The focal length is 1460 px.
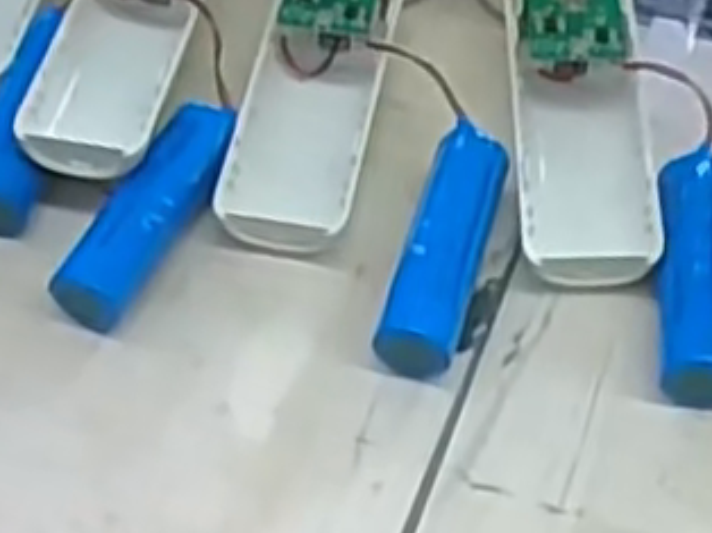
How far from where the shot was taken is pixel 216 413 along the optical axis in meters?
0.382

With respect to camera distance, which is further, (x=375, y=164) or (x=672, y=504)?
(x=375, y=164)

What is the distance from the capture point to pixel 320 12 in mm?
428

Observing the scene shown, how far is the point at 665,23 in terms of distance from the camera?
472 millimetres

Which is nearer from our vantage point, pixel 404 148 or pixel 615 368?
pixel 615 368

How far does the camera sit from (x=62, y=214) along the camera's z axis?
421mm

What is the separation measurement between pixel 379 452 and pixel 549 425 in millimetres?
45

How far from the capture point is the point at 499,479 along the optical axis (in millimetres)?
369

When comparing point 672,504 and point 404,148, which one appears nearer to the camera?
point 672,504

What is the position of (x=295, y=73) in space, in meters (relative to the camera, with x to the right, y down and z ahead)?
(-0.018, -0.058, 0.441)

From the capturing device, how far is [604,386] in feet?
1.269

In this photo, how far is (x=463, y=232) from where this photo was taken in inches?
15.50

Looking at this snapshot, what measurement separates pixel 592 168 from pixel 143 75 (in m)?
0.135

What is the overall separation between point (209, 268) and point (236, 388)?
4.1cm

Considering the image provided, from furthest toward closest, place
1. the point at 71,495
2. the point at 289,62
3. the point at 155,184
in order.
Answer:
the point at 289,62 → the point at 155,184 → the point at 71,495

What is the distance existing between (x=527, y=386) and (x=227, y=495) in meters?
0.084

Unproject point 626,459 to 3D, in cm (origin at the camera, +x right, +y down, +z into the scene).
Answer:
(7.0, 4.9, 37.4)

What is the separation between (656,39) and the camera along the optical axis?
467mm

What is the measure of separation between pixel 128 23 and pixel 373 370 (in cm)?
13.4

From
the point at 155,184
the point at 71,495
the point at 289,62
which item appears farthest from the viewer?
the point at 289,62

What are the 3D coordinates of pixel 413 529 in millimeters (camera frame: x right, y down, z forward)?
(14, 65, 360)

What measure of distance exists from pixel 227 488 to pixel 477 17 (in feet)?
0.623

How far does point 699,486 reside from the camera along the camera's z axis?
0.370m
